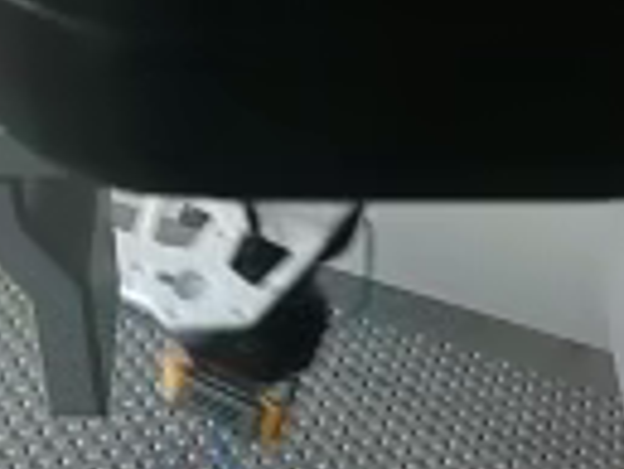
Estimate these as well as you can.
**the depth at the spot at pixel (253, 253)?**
Maybe 0.577 m.

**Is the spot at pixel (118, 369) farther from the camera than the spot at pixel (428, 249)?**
No.

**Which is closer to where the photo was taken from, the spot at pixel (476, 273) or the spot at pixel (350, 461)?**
The spot at pixel (350, 461).

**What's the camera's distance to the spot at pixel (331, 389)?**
About 0.924 m.

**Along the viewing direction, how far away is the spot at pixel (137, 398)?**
The spot at pixel (137, 398) sits about 0.864 m away.

